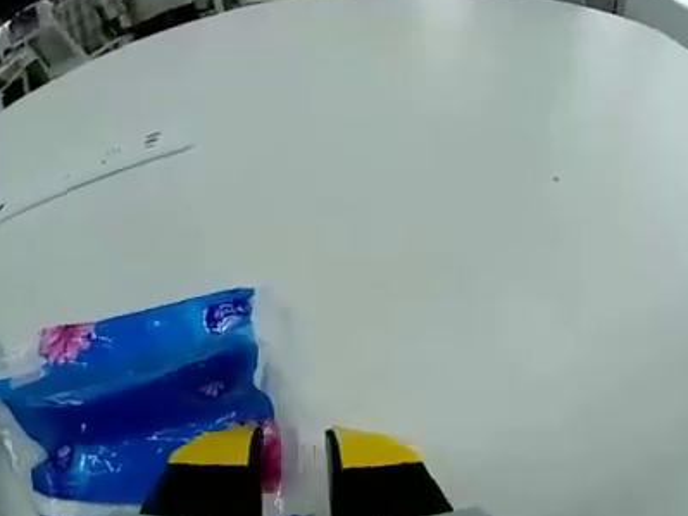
**Give me the range from the camera to pixel column 595, row 223.**
Around 183 millimeters.

**Pixel column 7, row 302 or pixel column 549, row 454, farther from camera?**
Pixel column 7, row 302.

**Taking depth into account, what's the distance between pixel column 549, row 454 and pixel column 102, row 273?**
Around 245 millimeters.

**what depth is pixel column 452, row 214 at**
Around 192 millimeters.

**Work out how far pixel column 242, row 394 is from the camera's viewpoint.**
Around 111 millimeters.

**How long would a straight line from pixel column 557, row 21 to pixel column 7, row 302 be?**
Around 901 millimeters.

**Is pixel column 557, row 21 or is pixel column 102, row 273 the farther one from the camera?**
Pixel column 557, row 21.

